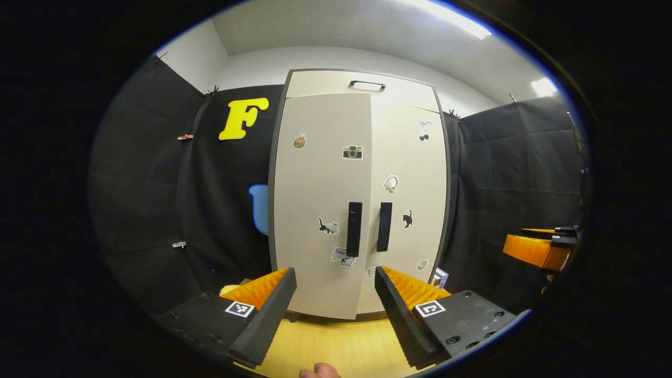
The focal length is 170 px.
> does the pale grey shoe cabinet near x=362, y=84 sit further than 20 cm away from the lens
yes
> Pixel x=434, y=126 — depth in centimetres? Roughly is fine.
It's about 44 cm away.
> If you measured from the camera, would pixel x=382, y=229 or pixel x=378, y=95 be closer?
Pixel x=382, y=229, by the look of it.
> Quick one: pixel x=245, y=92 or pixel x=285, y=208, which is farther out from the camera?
It's pixel x=245, y=92.
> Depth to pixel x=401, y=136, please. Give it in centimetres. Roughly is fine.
Estimated at 44 cm.
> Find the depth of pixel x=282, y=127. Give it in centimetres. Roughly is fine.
43 cm from the camera.
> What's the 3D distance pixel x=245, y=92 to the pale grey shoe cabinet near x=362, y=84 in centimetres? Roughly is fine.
87 cm or so.
